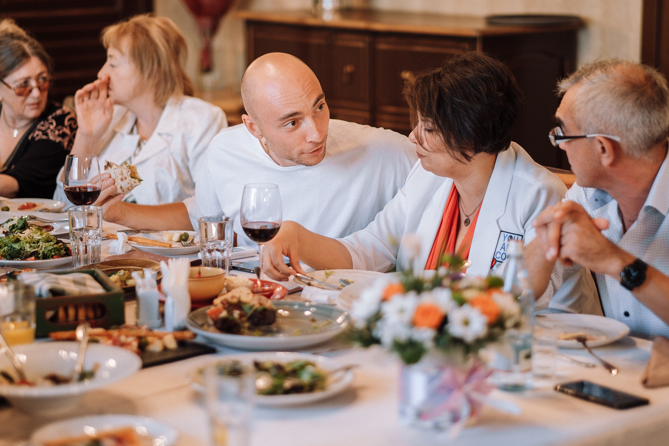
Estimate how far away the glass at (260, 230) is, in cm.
323.1
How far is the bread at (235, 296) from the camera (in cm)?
296.3
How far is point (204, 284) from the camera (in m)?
3.159
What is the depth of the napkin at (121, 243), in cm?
361.7
